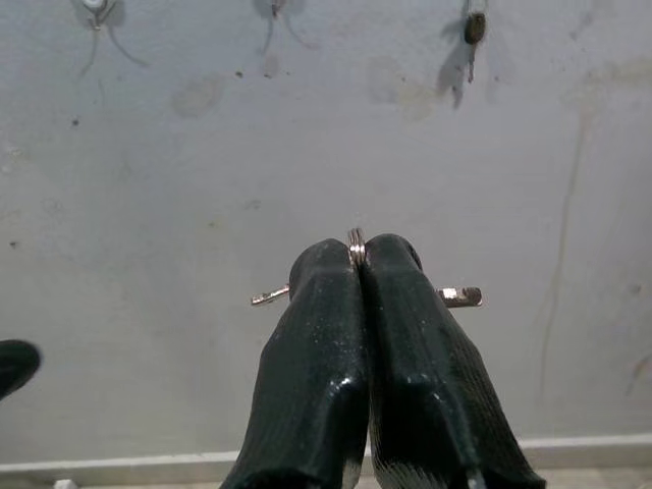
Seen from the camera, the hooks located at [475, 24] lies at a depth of 0.483 m.
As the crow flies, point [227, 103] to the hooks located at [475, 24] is 0.328 m.
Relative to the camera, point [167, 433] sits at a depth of 0.851 m.
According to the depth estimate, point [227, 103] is 0.562 m from the camera.
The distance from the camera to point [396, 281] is 0.073 m.
